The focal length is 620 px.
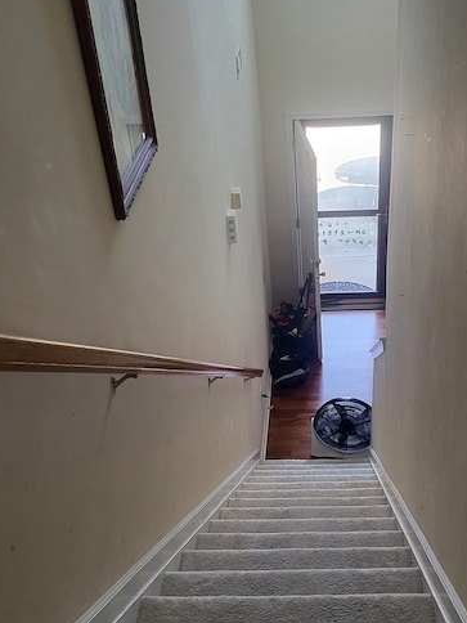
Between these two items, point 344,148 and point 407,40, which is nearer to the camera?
point 407,40

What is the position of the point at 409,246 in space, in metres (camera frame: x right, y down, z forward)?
(0.74, -0.27, 2.57)

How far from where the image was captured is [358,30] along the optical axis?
5.69 metres

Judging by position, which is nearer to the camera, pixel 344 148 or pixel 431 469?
pixel 431 469

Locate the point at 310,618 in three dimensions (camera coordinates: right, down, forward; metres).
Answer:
(0.20, 0.81, 1.56)

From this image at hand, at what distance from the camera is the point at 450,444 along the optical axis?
64.4 inches

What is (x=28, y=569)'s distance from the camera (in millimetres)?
1172

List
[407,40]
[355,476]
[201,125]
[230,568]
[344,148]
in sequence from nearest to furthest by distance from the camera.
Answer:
1. [230,568]
2. [407,40]
3. [201,125]
4. [355,476]
5. [344,148]

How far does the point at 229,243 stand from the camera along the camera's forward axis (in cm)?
394

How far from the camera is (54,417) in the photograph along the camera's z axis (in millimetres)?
1324

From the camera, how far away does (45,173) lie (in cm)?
133

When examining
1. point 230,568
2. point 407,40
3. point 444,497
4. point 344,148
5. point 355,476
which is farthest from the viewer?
point 344,148

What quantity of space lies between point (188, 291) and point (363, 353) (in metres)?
4.29

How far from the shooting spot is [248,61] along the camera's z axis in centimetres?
536

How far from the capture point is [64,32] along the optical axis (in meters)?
1.46

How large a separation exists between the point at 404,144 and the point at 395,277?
678 mm

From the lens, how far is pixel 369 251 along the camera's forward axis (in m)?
7.41

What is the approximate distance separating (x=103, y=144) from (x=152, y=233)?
52cm

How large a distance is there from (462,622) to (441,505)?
46cm

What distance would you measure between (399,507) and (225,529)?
2.55 ft

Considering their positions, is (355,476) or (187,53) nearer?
(187,53)

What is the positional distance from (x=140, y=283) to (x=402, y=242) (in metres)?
1.37

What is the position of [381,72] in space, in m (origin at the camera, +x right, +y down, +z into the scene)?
(1.37, -2.17, 5.84)
